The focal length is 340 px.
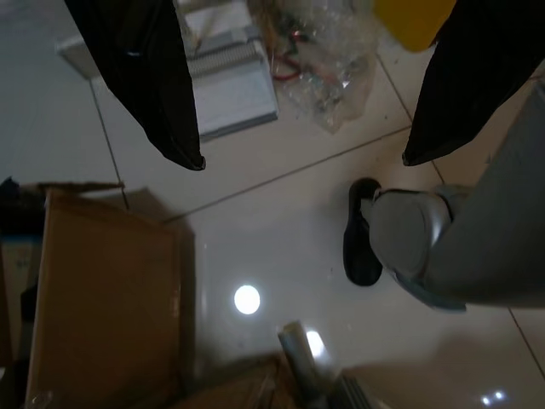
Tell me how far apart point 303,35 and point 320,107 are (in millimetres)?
127

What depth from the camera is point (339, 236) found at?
23.65 inches

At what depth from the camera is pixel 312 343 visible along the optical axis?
576mm

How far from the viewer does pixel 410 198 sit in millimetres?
277

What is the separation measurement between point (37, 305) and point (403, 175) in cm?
56.4

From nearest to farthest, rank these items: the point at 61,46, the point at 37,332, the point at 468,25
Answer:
the point at 468,25 → the point at 37,332 → the point at 61,46

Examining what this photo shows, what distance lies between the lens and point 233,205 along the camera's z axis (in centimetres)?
61.1

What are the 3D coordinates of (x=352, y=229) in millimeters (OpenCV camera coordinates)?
(135, 30, 559)

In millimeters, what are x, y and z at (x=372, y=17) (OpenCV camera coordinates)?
(196, -373, 640)

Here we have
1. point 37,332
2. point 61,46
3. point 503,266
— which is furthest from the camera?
point 61,46

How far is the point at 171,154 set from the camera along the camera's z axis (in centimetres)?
9.7

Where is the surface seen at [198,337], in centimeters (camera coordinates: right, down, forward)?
(-12.4, 21.8, 58.3)

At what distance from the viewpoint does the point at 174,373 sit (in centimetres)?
52.1

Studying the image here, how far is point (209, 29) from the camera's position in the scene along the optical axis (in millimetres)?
556

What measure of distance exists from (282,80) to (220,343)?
1.560 feet

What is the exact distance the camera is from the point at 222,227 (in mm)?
607

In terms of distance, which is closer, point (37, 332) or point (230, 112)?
point (37, 332)

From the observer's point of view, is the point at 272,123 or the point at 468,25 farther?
the point at 272,123

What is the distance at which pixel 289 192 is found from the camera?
61.0 cm

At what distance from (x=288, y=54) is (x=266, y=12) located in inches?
3.58

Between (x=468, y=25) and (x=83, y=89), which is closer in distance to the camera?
(x=468, y=25)

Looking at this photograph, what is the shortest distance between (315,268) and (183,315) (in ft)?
0.80

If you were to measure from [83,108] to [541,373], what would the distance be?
0.94 meters
